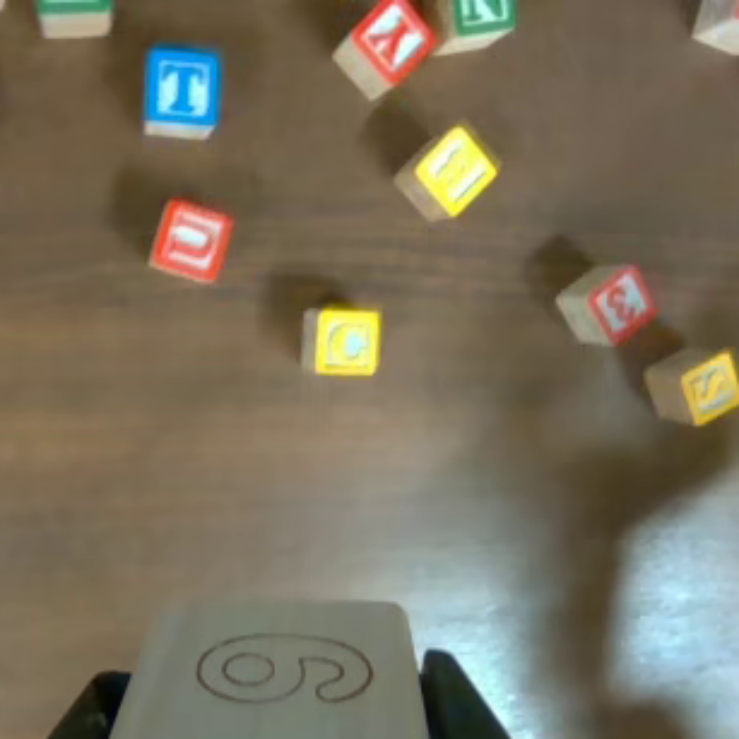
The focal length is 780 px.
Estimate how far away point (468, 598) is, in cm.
44.4
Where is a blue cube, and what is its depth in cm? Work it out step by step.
Position in the image: (184, 87)
Edges: (145, 92), (220, 92)
Apparent span = 220 - 145 = 75 px
True span: about 3.3 cm
Distance = focal length * true span / apparent span = 780 * 3.3 / 75 = 34.3 cm
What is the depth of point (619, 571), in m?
0.458
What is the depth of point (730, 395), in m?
0.412
